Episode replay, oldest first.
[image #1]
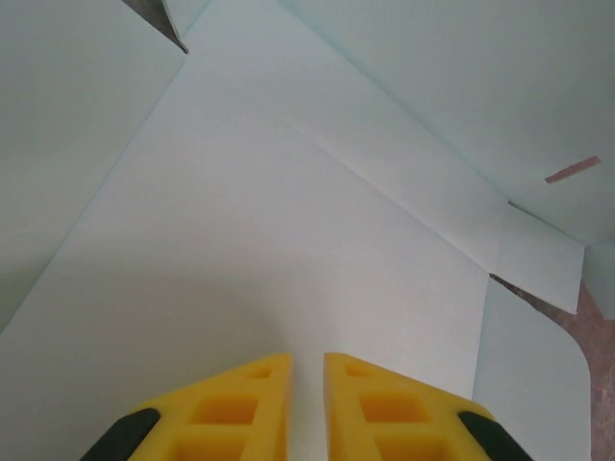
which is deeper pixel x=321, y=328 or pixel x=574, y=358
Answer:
pixel x=574, y=358
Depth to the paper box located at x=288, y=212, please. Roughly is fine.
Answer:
4 in
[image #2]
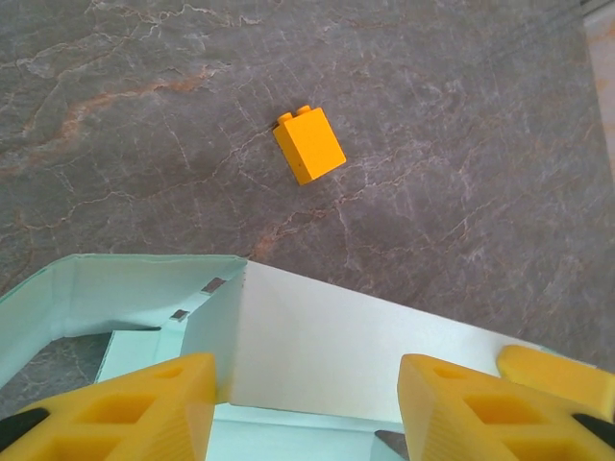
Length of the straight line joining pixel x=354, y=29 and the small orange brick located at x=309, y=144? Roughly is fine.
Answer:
5 in
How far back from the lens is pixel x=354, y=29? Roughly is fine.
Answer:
11 in
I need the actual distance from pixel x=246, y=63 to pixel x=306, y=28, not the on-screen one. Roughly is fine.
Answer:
2 in
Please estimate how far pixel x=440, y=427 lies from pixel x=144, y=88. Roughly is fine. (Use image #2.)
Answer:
8 in
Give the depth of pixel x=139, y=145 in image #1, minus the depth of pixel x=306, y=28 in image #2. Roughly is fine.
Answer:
-7 in
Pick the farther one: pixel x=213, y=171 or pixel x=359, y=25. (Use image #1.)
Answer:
pixel x=359, y=25
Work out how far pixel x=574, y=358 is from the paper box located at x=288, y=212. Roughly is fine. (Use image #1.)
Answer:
6 in
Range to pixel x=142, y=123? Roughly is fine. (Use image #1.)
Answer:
4 in
